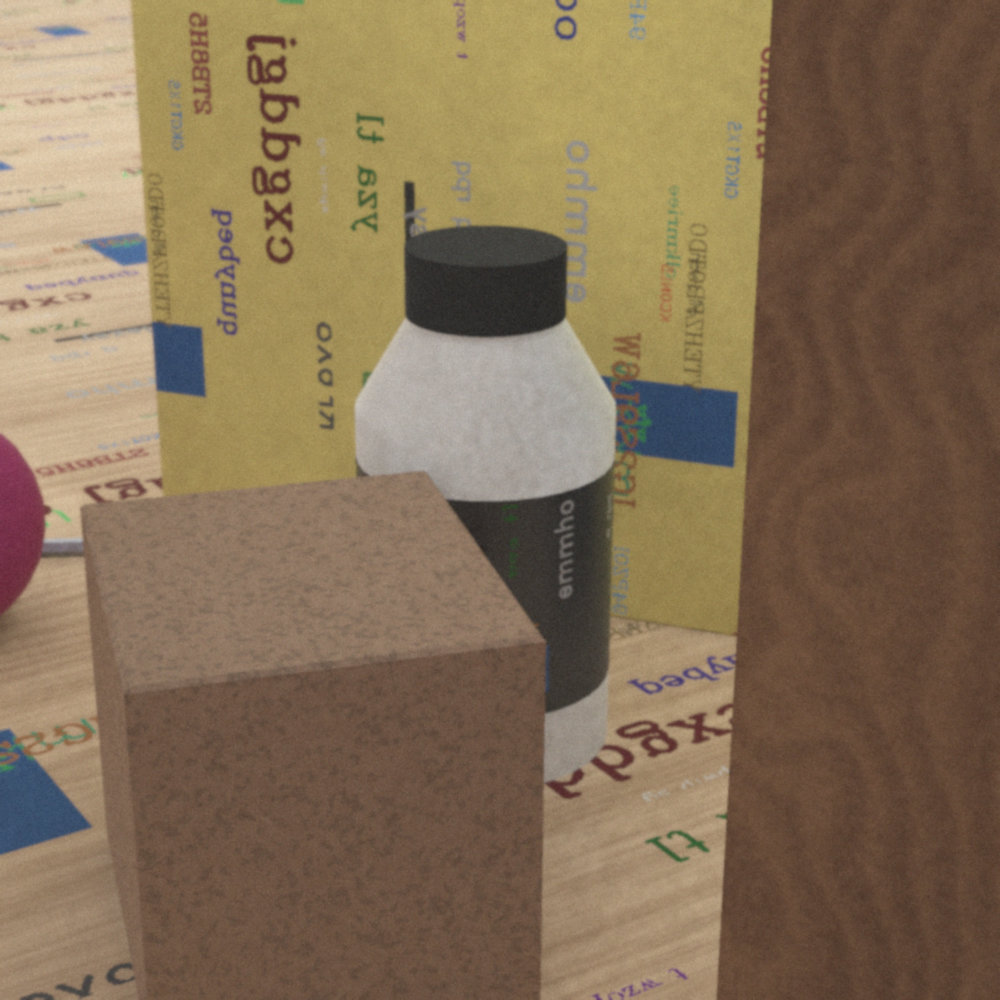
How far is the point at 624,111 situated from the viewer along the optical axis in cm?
39.7

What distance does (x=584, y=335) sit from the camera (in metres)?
0.417

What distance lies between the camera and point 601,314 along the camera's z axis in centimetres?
41.4

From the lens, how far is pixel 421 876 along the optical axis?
29.0cm

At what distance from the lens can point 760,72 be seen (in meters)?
0.384

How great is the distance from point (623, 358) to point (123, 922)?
0.533ft

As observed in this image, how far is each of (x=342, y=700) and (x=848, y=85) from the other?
0.418 ft

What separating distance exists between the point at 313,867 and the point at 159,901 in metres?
0.023

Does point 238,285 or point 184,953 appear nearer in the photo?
point 184,953

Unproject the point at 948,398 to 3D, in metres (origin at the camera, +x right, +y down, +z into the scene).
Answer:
(0.044, -0.010, 0.189)

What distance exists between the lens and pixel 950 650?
0.648ft

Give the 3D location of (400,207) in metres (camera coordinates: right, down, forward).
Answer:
(-0.022, -0.064, 0.422)

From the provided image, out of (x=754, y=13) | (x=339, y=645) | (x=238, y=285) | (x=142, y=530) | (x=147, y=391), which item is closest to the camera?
(x=339, y=645)

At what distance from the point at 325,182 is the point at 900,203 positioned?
25.7 cm

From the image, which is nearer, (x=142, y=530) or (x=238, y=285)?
(x=142, y=530)

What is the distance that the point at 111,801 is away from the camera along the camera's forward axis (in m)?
0.326

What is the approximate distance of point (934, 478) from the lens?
0.192 meters

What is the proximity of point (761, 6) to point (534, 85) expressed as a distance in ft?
0.166

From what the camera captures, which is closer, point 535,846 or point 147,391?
point 535,846

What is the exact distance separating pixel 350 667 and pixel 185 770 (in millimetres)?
27

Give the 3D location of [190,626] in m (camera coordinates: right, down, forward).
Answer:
(-0.045, 0.019, 0.284)

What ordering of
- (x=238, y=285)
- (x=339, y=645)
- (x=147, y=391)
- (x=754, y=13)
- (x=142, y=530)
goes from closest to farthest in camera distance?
(x=339, y=645) < (x=142, y=530) < (x=754, y=13) < (x=238, y=285) < (x=147, y=391)

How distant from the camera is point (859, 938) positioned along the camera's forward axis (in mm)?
215
